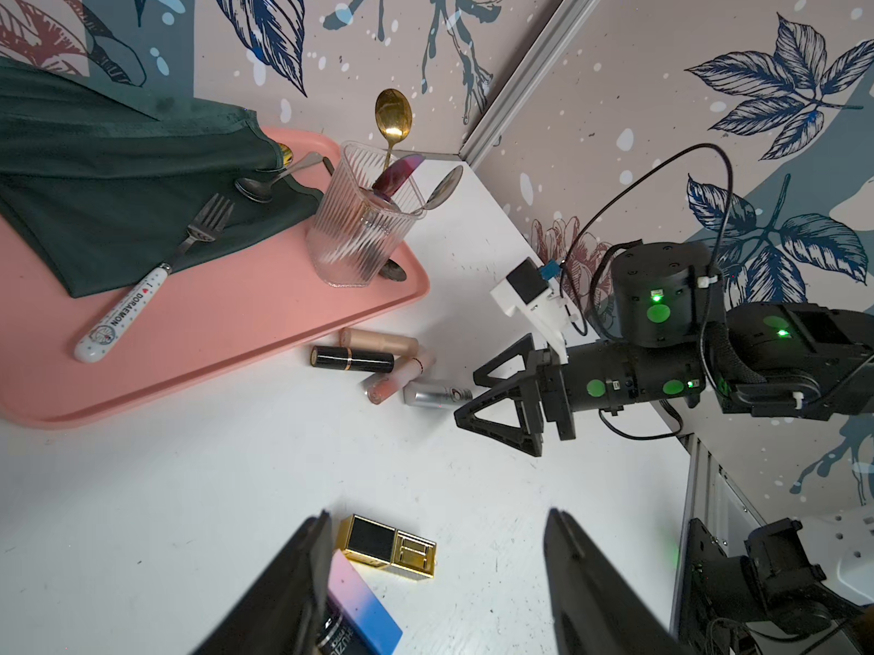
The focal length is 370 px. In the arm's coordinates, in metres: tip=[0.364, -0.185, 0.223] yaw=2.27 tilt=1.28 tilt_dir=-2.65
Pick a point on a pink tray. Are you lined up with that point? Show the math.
Pink tray: pixel (247, 305)
Spot straight below the gripper: (252, 619)
Gap right in the picture ≈ -0.073 m
Gap up in the picture ≈ 0.205 m
Picture right, in the arm's axes = (cos(yaw), sin(yaw)) = (cos(2.27), sin(2.27)) = (-0.644, 0.765)
Picture up, in the arm's axes = (-sin(yaw), cos(yaw)) = (-0.765, -0.644)
Move = gap right × picture right + gap up × picture up = -0.073 × (-0.644, 0.765) + 0.205 × (-0.765, -0.644) = (-0.110, -0.188) m
New position = tip + move = (0.364, -0.185) + (-0.110, -0.188) = (0.254, -0.373) m
Length of the move = √((-0.110)² + (-0.188)²) = 0.218 m
Lined up (within 0.02 m)? 0.218 ≥ 0.02, so no
